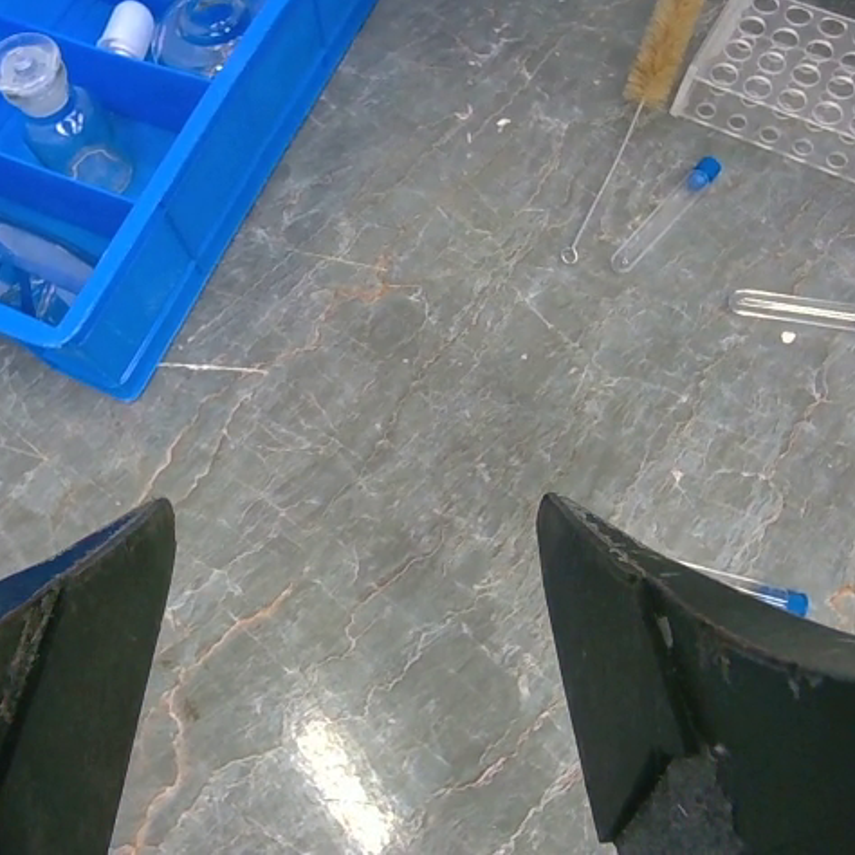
How far to go forward till I'm level with the blue-capped test tube at pixel (707,168)?

27.7 cm.

Please say if the tan brush is on the left or right of the tool.

Right.

what's the forward distance to the tan brush from the fingertips along the gripper's axis

35.9 cm.

sideways move needed to align with the blue-capped test tube at pixel (707,168)?

19.3 cm to the right.

